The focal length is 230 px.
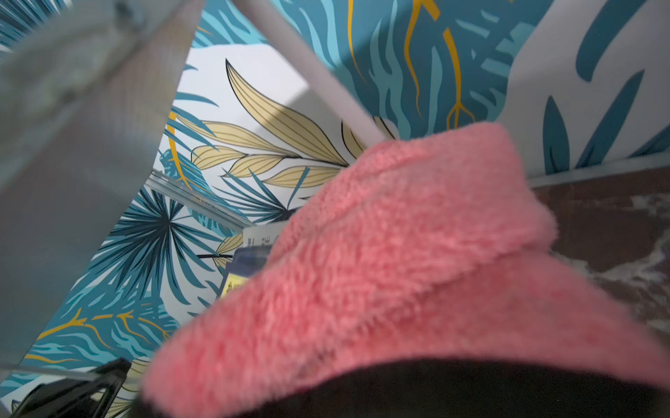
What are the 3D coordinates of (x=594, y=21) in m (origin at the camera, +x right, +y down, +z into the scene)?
(0.204, -0.132, 0.180)

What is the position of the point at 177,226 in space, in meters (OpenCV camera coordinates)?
(-0.489, 0.064, 0.759)

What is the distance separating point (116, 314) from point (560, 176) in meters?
0.971

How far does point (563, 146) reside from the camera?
0.875ft

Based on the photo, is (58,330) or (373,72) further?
(58,330)

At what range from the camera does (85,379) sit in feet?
0.814

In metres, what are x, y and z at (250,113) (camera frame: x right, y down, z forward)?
(-0.125, -0.138, 0.376)

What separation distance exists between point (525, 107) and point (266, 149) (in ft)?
1.239

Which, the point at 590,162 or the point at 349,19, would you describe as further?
the point at 590,162

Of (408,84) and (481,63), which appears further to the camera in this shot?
(408,84)

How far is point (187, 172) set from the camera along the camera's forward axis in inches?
25.06

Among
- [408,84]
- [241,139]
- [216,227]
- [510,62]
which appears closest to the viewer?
[510,62]

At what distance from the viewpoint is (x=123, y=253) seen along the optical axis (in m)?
0.663

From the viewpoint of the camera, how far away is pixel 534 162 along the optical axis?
0.962 ft

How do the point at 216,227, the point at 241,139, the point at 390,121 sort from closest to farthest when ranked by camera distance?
1. the point at 390,121
2. the point at 241,139
3. the point at 216,227

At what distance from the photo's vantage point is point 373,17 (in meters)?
0.222

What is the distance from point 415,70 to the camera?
0.818 ft

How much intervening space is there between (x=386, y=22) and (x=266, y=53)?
14.5cm

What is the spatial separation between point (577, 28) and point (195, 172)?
703 mm

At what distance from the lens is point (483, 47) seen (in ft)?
0.705

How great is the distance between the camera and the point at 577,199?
0.254 metres

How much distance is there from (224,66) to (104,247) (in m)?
0.634

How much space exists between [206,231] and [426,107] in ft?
2.567
